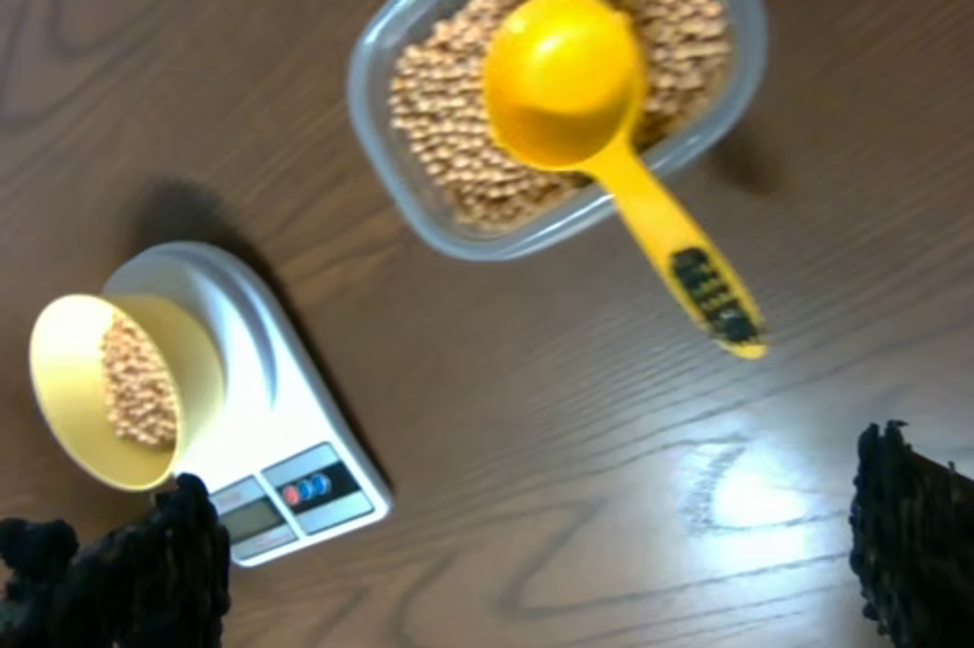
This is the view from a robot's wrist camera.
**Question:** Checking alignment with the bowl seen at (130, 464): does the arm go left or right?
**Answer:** left

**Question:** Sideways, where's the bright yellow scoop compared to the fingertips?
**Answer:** 1.9 cm to the right

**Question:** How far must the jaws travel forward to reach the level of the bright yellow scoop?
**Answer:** 19.3 cm

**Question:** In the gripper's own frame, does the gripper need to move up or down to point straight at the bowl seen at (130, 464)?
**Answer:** down

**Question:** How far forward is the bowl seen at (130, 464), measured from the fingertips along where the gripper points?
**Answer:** 23.4 cm

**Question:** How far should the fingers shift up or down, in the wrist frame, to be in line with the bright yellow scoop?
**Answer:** 4.7 cm up

